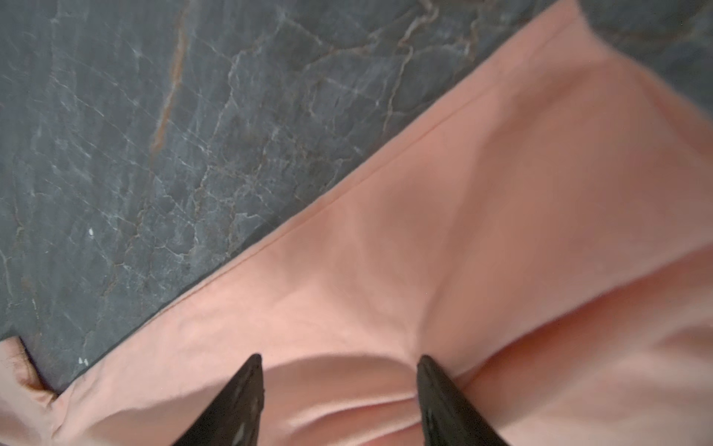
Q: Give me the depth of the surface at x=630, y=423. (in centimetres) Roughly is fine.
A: 8 centimetres
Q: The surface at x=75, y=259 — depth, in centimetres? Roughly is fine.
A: 17 centimetres
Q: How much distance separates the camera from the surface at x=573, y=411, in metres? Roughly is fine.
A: 0.08 metres
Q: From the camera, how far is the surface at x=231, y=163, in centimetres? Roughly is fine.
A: 11 centimetres
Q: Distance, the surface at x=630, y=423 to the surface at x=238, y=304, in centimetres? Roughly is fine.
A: 15 centimetres
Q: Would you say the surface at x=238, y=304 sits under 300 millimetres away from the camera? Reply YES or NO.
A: YES
